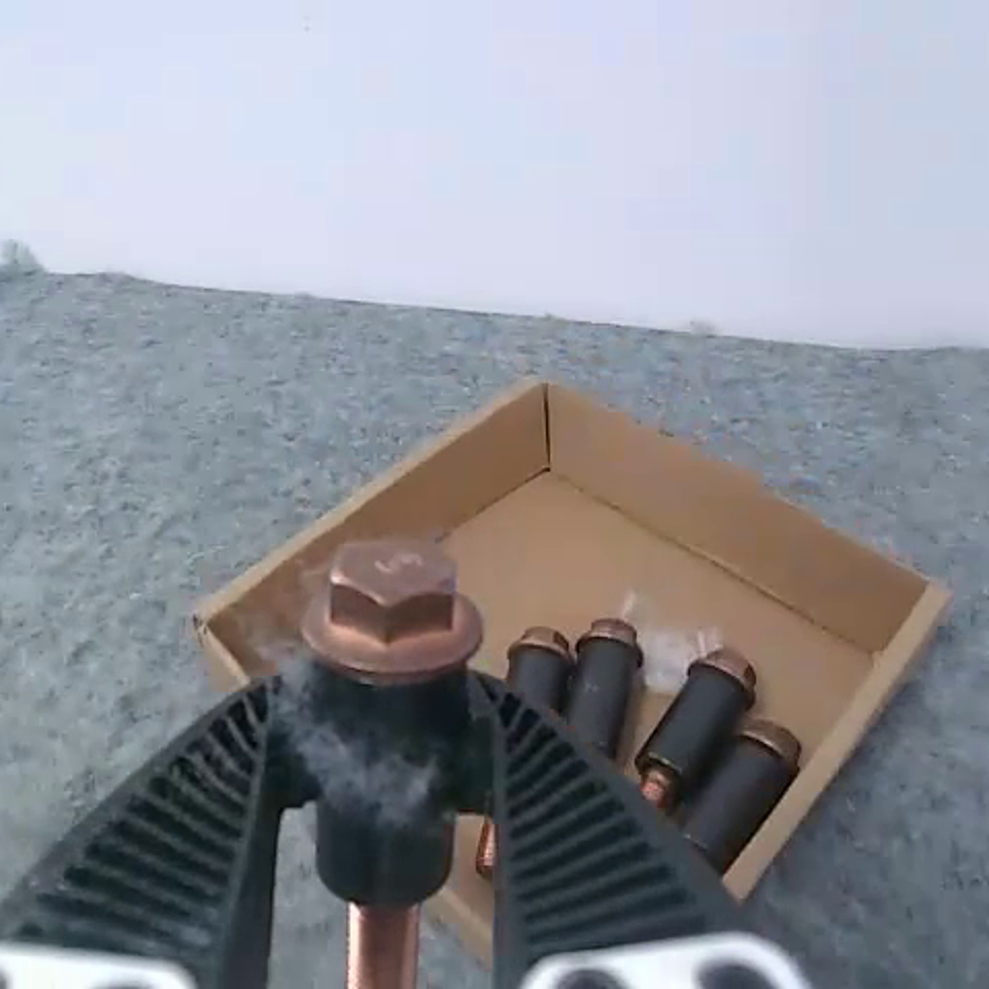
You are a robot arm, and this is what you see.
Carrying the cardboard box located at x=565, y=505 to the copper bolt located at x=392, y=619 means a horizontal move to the left in the frame.
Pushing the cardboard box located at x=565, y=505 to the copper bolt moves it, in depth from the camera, closer
